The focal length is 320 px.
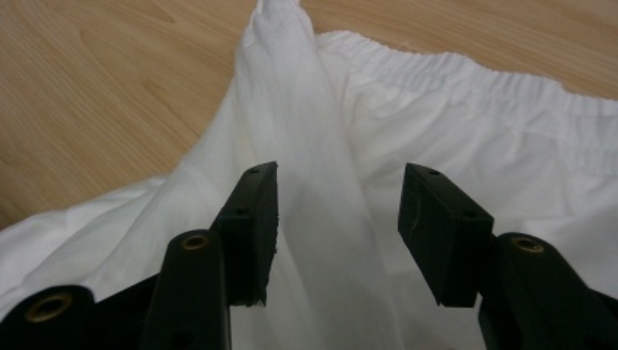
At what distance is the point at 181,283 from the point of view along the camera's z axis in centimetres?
5.7

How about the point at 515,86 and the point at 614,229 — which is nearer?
the point at 614,229

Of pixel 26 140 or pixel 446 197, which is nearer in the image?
pixel 446 197

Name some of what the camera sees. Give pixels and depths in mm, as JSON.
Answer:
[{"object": "gathered hem", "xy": [467, 80], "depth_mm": 197}]

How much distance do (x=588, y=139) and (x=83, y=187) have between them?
0.284 metres

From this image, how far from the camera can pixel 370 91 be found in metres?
0.197

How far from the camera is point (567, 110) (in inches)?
7.19

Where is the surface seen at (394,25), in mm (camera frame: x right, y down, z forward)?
(62, -108, 229)

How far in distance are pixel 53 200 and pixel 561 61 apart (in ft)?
1.048

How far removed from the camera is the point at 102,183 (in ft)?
0.594

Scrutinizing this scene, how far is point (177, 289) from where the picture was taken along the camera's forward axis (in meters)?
0.055

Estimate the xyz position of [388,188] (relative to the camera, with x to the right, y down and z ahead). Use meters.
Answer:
(0.041, 0.007, 0.162)

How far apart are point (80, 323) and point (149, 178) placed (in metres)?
0.141

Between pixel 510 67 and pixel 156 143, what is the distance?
0.747 ft

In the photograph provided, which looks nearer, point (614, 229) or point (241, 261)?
point (241, 261)

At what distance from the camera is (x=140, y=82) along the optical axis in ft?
0.717

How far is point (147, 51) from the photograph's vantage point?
234 millimetres

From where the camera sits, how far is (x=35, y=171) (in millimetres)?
189
